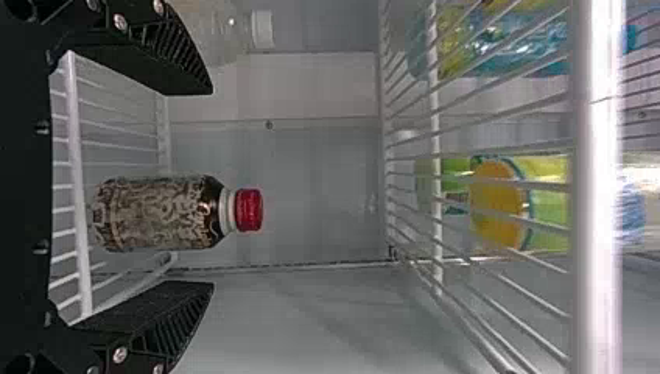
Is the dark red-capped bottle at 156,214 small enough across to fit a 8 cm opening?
yes

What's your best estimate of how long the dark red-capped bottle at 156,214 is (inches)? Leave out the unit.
5.2

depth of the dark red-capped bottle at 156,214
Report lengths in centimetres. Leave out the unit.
26.5

